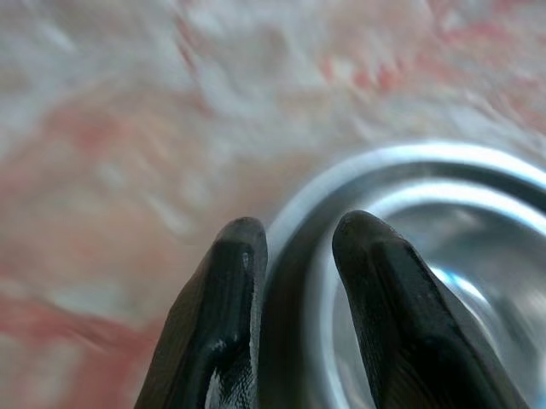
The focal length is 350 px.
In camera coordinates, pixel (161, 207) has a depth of 183 mm.
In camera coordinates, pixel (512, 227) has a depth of 148 mm.
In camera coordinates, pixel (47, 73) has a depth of 227 mm.
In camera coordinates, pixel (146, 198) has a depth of 185 mm.
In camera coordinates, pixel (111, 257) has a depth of 167 mm.
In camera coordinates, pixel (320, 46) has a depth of 255 mm.
